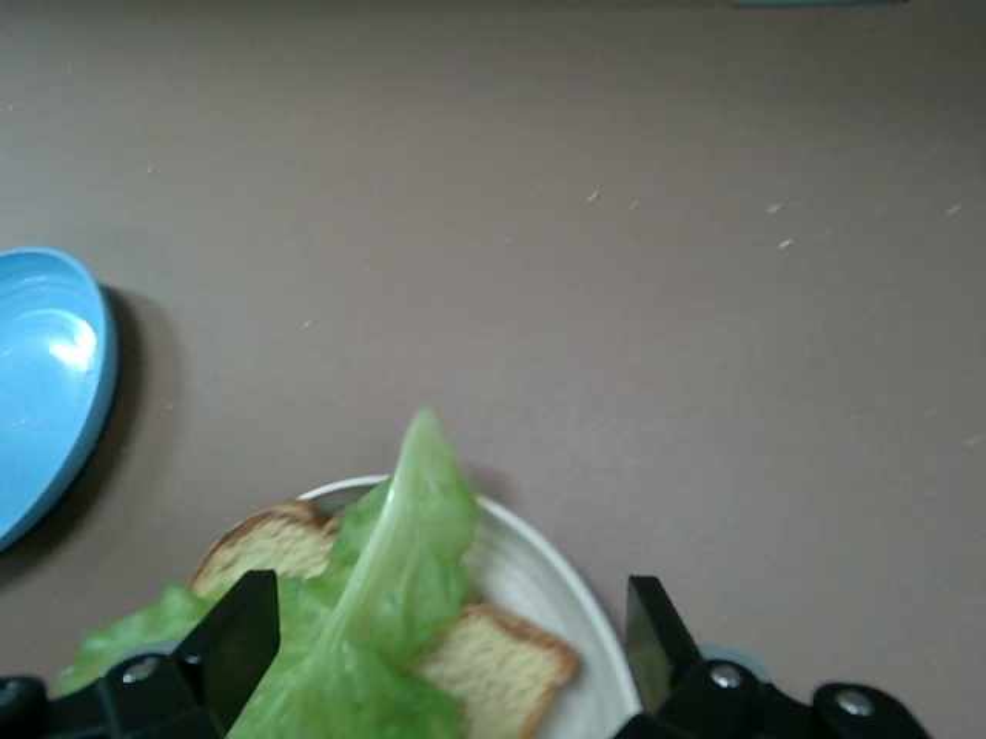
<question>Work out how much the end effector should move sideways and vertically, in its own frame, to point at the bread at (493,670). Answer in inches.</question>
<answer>Move 0.4 inches right and 1.9 inches down.</answer>
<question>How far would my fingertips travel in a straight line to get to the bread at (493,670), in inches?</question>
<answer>I estimate 2.4 inches.</answer>
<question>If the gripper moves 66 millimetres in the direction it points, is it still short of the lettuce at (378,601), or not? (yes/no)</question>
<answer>no</answer>
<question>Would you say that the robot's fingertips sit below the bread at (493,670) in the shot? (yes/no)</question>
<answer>No.</answer>
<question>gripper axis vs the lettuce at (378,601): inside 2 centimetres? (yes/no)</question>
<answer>no</answer>
